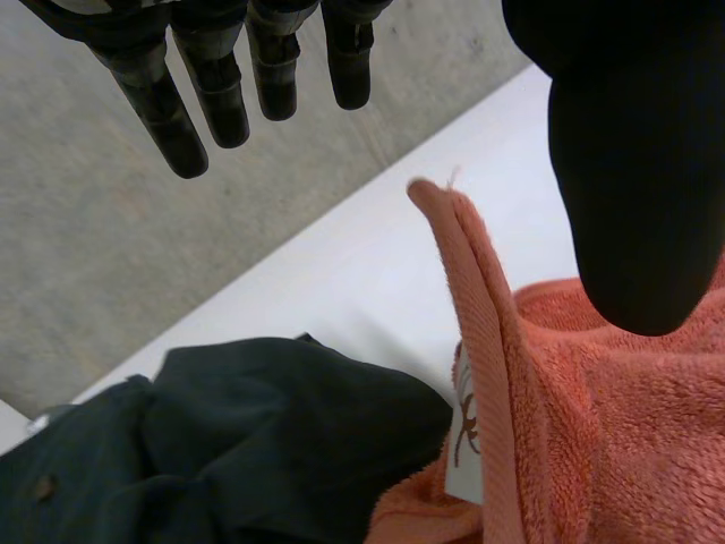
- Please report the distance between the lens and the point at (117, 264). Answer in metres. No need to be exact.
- Approximately 0.50 m.
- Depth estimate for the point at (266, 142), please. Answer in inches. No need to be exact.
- Approximately 21 in.
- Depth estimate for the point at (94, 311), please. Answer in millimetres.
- Approximately 507 mm.
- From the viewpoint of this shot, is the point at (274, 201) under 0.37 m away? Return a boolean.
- False
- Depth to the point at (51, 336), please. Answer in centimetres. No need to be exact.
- Approximately 50 cm.
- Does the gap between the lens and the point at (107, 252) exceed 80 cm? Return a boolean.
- False
